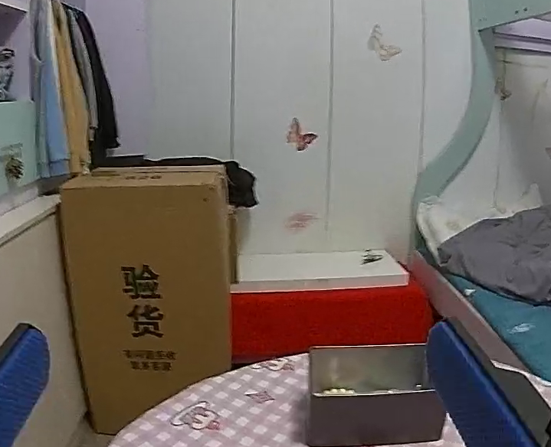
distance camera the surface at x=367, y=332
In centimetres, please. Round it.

roughly 173 cm

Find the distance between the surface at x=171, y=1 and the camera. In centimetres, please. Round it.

roughly 172 cm

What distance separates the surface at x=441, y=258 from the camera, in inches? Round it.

roughly 67 in

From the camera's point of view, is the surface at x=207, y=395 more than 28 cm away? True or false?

true

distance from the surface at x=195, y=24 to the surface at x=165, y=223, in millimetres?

roughly 958 mm

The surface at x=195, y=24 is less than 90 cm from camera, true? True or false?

false

